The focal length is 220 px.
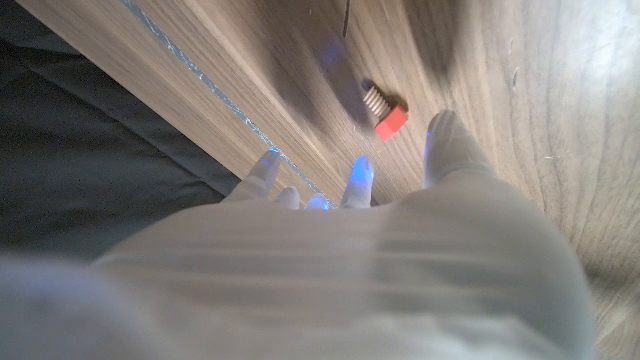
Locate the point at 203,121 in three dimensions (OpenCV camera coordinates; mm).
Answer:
(-190, -96, 354)

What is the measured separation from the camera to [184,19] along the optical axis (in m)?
0.19

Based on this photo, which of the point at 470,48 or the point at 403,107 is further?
the point at 403,107

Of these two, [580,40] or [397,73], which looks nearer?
[580,40]

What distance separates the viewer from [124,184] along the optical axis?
0.41m

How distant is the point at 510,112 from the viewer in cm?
13.3

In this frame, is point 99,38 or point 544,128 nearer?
point 544,128

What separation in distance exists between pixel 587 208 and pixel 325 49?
0.22 m

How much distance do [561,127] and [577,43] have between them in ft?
0.15

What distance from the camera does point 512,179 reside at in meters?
0.17

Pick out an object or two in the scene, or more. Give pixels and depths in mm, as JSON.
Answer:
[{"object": "screw", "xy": [381, 110], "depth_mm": 161}]

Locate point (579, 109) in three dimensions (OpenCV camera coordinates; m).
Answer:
(0.133, -0.037, 0.116)

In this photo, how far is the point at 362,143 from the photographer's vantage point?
220 mm

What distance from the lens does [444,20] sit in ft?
0.36

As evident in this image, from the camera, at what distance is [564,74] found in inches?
4.22

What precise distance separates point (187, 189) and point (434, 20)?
511 millimetres

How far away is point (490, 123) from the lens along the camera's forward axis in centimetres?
14.4

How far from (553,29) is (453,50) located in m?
0.04
